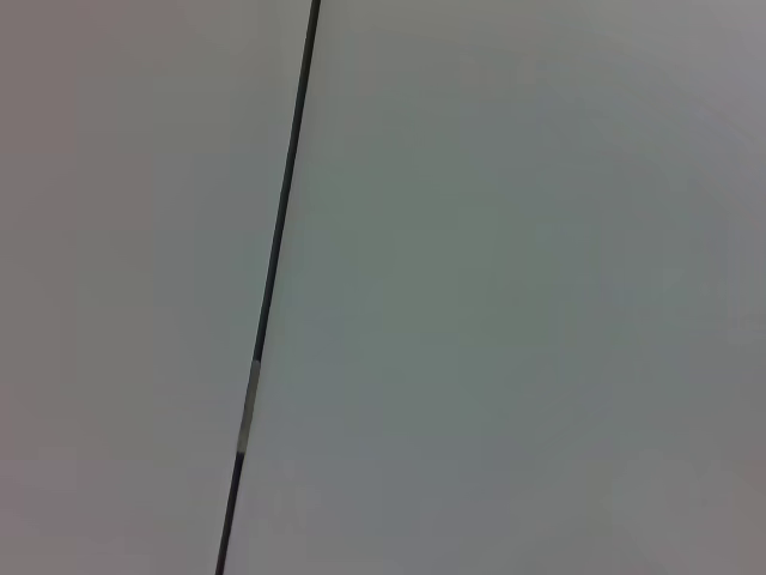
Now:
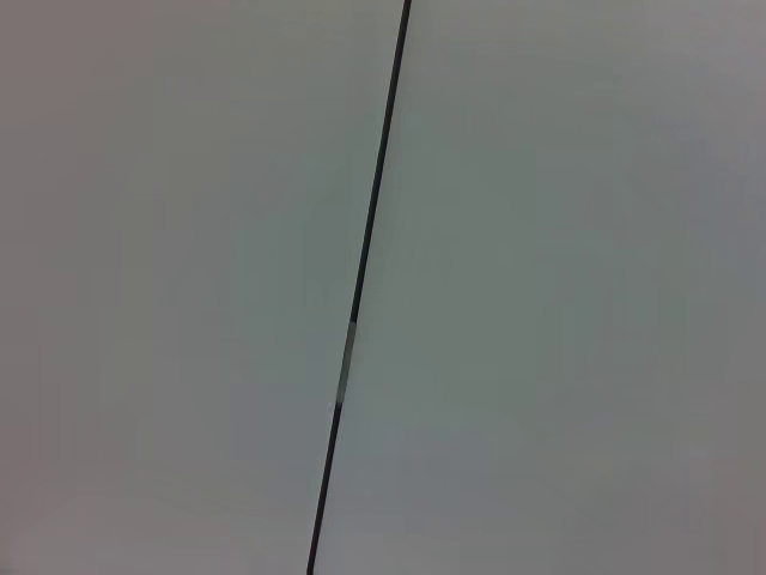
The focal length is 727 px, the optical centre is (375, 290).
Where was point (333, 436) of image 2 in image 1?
[233, 493]
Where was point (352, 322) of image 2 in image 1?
[256, 361]
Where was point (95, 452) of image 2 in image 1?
out of view
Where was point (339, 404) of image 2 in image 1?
[240, 454]
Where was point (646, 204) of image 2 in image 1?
[592, 217]
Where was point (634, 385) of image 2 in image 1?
[580, 422]
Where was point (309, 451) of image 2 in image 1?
[203, 512]
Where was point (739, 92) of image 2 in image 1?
[691, 94]
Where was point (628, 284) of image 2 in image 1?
[573, 308]
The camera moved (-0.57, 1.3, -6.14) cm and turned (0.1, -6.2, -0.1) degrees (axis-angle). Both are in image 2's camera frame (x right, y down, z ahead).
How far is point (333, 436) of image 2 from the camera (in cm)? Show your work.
Match in image 1: (233, 493)
Lens distortion: small
Corrected for the turn = (233, 493) rotated by (-0.1, 6.2, 0.1) degrees = (313, 491)
Parallax in y = 491 - 436 = 55 px
Pixels from centre = 491 - 290 = 201 px
Depth = (focal length · move down - pixels from centre · move ahead) / parallax = (727 · 1.3 - 201 · (-6.14)) / 55 = (945.1 - (-1234.14)) / 55 = 2179.24 / 55 = 39.6 cm
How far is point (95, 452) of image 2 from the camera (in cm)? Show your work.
Match in image 1: out of view, so can't triangulate
Depth by eye ≈ 40.0 cm
